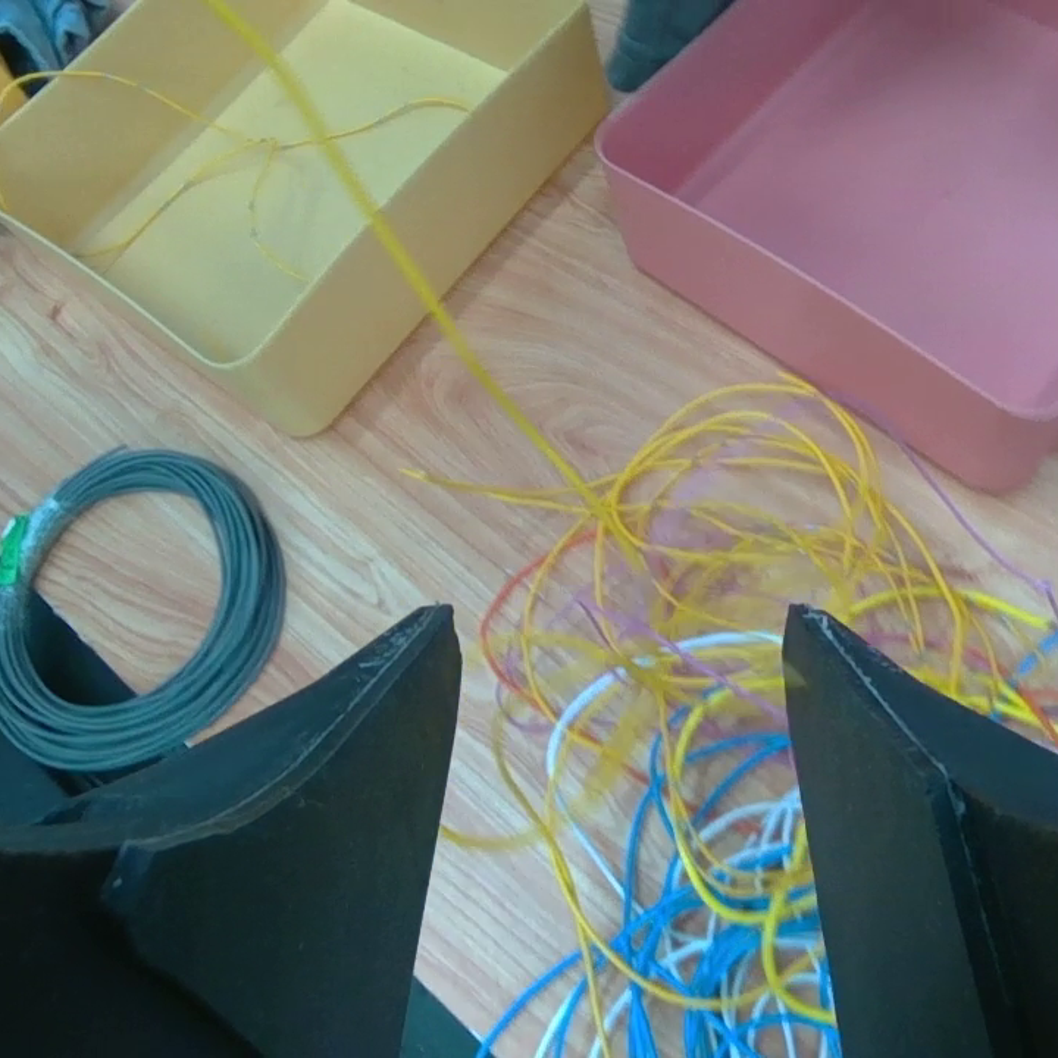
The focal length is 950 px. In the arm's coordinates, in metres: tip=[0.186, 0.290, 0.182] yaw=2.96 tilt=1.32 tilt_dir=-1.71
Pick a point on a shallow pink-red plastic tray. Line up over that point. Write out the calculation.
Shallow pink-red plastic tray: pixel (935, 181)
Where the gripper would land: (704, 800)
Error right in the image ≈ 0.100 m
Error up in the image ≈ 0.232 m
Image right, in the arm's axes = (cos(yaw), sin(yaw)) = (cos(2.96), sin(2.96)) = (-0.984, 0.181)
Image up, in the arm's axes = (-sin(yaw), cos(yaw)) = (-0.181, -0.984)
Move = error right · image right + error up · image up = 0.100 · (-0.984, 0.181) + 0.232 · (-0.181, -0.984) = (-0.140, -0.210) m
Goal = tip + move = (0.186, 0.290) + (-0.140, -0.210) = (0.046, 0.080) m
Length of the move = √((-0.140)² + (-0.210)²) = 0.252 m
Lined up before the move (within 0.02 m)? 0.252 ≥ 0.02, so no
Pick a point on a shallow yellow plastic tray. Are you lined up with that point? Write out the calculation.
Shallow yellow plastic tray: pixel (288, 318)
Where the gripper would land: (704, 800)
Error right in the image ≈ -0.131 m
Error up in the image ≈ 0.153 m
Image right, in the arm's axes = (cos(yaw), sin(yaw)) = (cos(2.96), sin(2.96)) = (-0.984, 0.181)
Image up, in the arm's axes = (-sin(yaw), cos(yaw)) = (-0.181, -0.984)
Move = error right · image right + error up · image up = -0.131 · (-0.984, 0.181) + 0.153 · (-0.181, -0.984) = (0.101, -0.174) m
Goal = tip + move = (0.186, 0.290) + (0.101, -0.174) = (0.287, 0.116) m
Length of the move = √(0.101² + (-0.174)²) = 0.201 m
Lined up (within 0.02 m)? 0.201 ≥ 0.02, so no
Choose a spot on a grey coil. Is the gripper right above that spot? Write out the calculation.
Grey coil: pixel (74, 736)
Where the gripper would land: (704, 800)
Error right in the image ≈ -0.219 m
Error up in the image ≈ 0.025 m
Image right, in the arm's axes = (cos(yaw), sin(yaw)) = (cos(2.96), sin(2.96)) = (-0.984, 0.181)
Image up, in the arm's axes = (-sin(yaw), cos(yaw)) = (-0.181, -0.984)
Move = error right · image right + error up · image up = -0.219 · (-0.984, 0.181) + 0.025 · (-0.181, -0.984) = (0.211, -0.064) m
Goal = tip + move = (0.186, 0.290) + (0.211, -0.064) = (0.397, 0.226) m
Length of the move = √(0.211² + (-0.064)²) = 0.220 m
Lined up (within 0.02 m)? 0.220 ≥ 0.02, so no
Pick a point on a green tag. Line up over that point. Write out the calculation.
Green tag: pixel (15, 526)
Where the gripper would land: (704, 800)
Error right in the image ≈ -0.263 m
Error up in the image ≈ 0.106 m
Image right, in the arm's axes = (cos(yaw), sin(yaw)) = (cos(2.96), sin(2.96)) = (-0.984, 0.181)
Image up, in the arm's axes = (-sin(yaw), cos(yaw)) = (-0.181, -0.984)
Move = error right · image right + error up · image up = -0.263 · (-0.984, 0.181) + 0.106 · (-0.181, -0.984) = (0.240, -0.152) m
Goal = tip + move = (0.186, 0.290) + (0.240, -0.152) = (0.426, 0.138) m
Length of the move = √(0.240² + (-0.152)²) = 0.284 m
Lined up before the move (within 0.02 m)? 0.284 ≥ 0.02, so no
